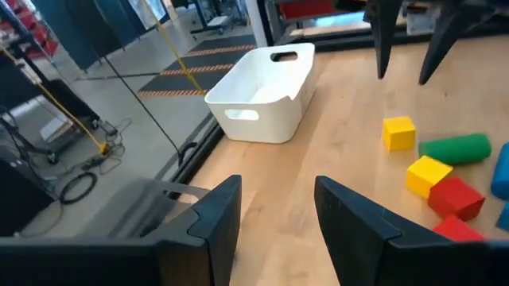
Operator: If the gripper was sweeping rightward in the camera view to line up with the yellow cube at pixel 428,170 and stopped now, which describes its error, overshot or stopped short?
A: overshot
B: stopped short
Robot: B
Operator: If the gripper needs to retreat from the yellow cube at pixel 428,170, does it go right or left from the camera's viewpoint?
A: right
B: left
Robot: B
